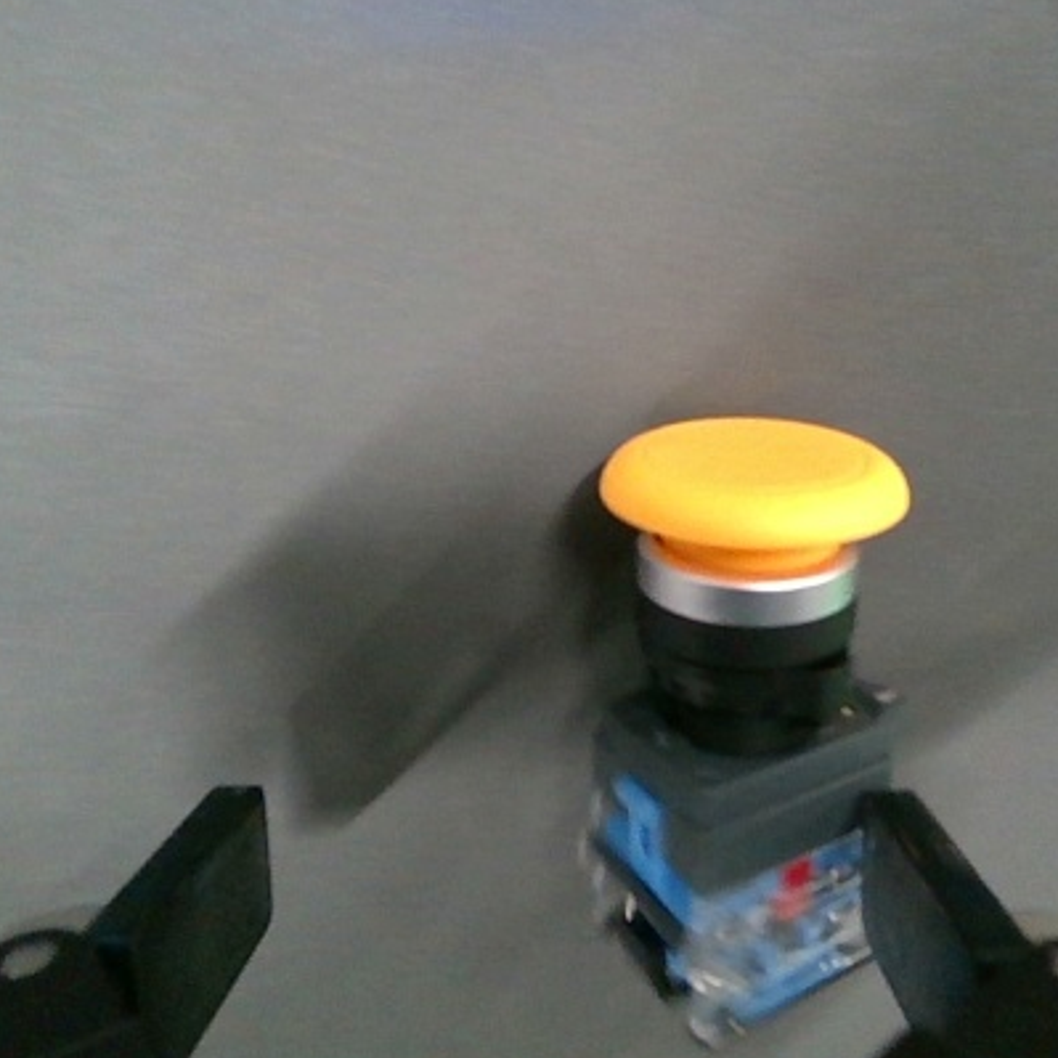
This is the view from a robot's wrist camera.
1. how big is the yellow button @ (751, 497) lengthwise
0.038 meters
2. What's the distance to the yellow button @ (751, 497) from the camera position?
0.122 meters
